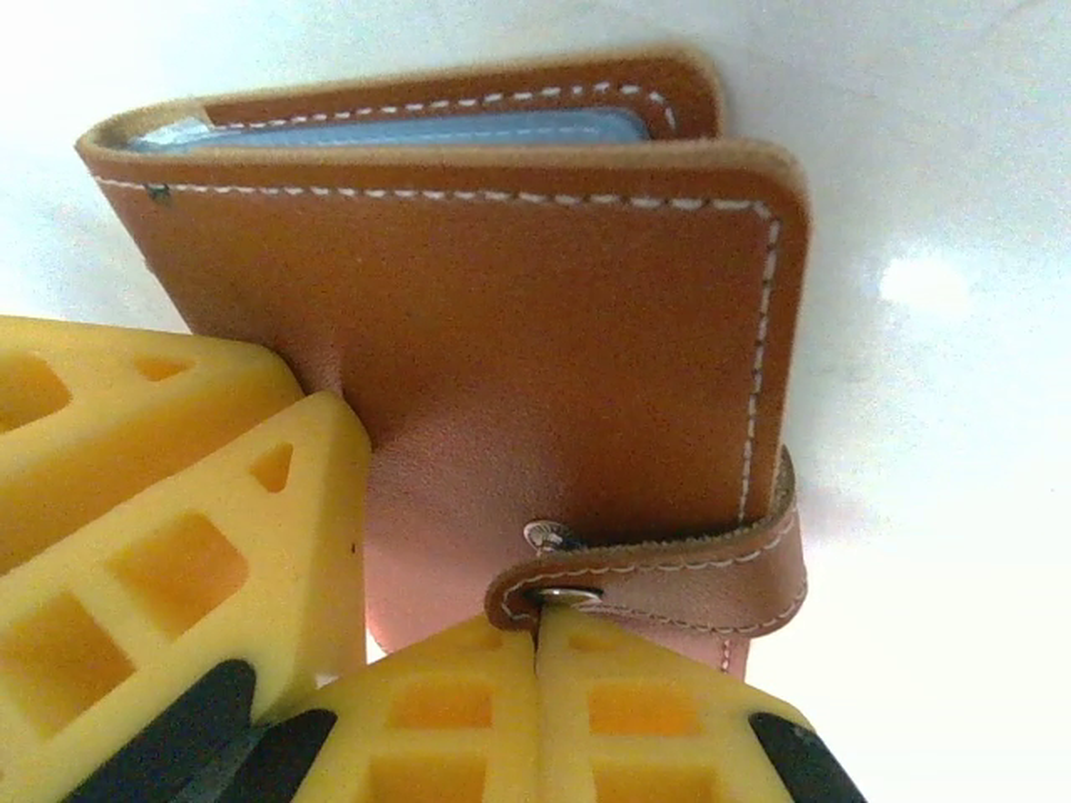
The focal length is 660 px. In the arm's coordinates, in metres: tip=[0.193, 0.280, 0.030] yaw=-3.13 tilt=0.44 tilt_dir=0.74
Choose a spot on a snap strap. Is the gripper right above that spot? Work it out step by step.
Snap strap: pixel (670, 569)
Where the gripper would land: (582, 526)
Offset right in the image ≈ 0.015 m
Offset up in the image ≈ 0.023 m, after correcting for the viewing angle (in raw pixels, the point is below the landing spot)
Image right, in the arm's axes = (cos(yaw), sin(yaw)) = (cos(-3.13), sin(-3.13)) = (-1.000, -0.012)
Image up, in the arm's axes = (-sin(yaw), cos(yaw)) = (0.012, -1.000)
Move = offset right × image right + offset up × image up = 0.015 × (-1.000, -0.012) + 0.023 × (0.012, -1.000) = (-0.015, -0.023) m
Goal = tip + move = (0.193, 0.280) + (-0.015, -0.023) = (0.178, 0.257) m
Length of the move = √((-0.015)² + (-0.023)²) = 0.027 m
Lined up (within 0.02 m)? 0.027 ≥ 0.02, so no
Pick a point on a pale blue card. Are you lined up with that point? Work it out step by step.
Pale blue card: pixel (400, 129)
Where the gripper would land: (582, 526)
Offset right in the image ≈ -0.021 m
Offset up in the image ≈ 0.064 m
Image right, in the arm's axes = (cos(yaw), sin(yaw)) = (cos(-3.13), sin(-3.13)) = (-1.000, -0.012)
Image up, in the arm's axes = (-sin(yaw), cos(yaw)) = (0.012, -1.000)
Move = offset right × image right + offset up × image up = -0.021 × (-1.000, -0.012) + 0.064 × (0.012, -1.000) = (0.022, -0.064) m
Goal = tip + move = (0.193, 0.280) + (0.022, -0.064) = (0.215, 0.216) m
Length of the move = √(0.022² + (-0.064)²) = 0.068 m
Lined up (within 0.02 m)? 0.068 ≥ 0.02, so no
